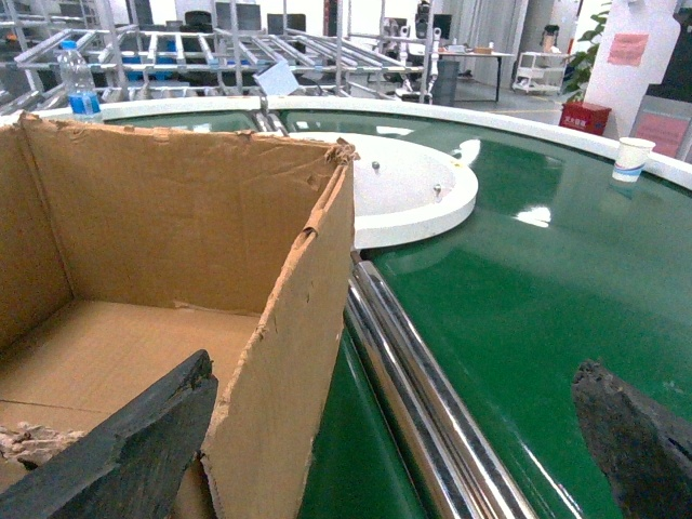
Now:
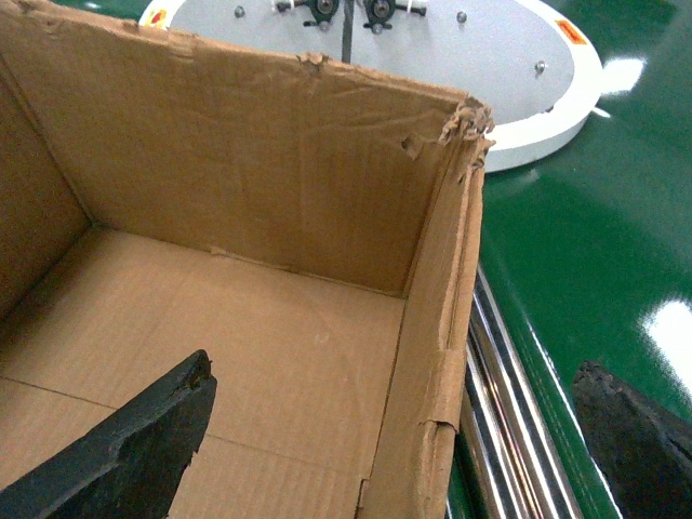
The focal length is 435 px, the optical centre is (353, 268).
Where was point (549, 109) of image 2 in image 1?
[439, 201]
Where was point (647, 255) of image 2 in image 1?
[528, 287]
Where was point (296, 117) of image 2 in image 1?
[237, 173]
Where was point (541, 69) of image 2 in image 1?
[438, 190]
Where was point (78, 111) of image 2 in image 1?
[82, 192]
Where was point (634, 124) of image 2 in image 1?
[509, 213]
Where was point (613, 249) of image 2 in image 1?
[501, 285]
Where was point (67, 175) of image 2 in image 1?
[62, 250]
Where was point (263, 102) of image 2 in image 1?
[214, 165]
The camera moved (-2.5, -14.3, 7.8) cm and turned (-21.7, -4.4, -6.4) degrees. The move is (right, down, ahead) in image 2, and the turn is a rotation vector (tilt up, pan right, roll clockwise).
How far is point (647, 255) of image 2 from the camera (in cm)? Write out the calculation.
Same point in image 1: (528, 287)
Lens distortion: small
Corrected for the turn = (528, 287) rotated by (21.7, 4.4, 6.4) degrees = (585, 138)
Parallax in y = 138 − 255 = -117 px
Pixels from centre = 138 − 268 = -130 px
Depth = (focal length × move down − pixels from centre × move ahead) / parallax = (435 × (-14.3) − (-130) × 7.8) / (-117) = (-6220.5 − (-1014)) / (-117) = -5206.5 / (-117) = 44.5 cm
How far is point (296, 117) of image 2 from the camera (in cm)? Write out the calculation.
Same point in image 1: (237, 173)
Lens distortion: small
Corrected for the turn = (237, 173) rotated by (21.7, 4.4, 6.4) degrees = (278, -35)
Parallax in y = -35 − 117 = -152 px
Pixels from centre = -35 − 268 = -303 px
Depth = (focal length × move down − pixels from centre × move ahead) / parallax = (435 × (-14.3) − (-303) × 7.8) / (-152) = (-6220.5 − (-2363.4)) / (-152) = -3857.1 / (-152) = 25.4 cm
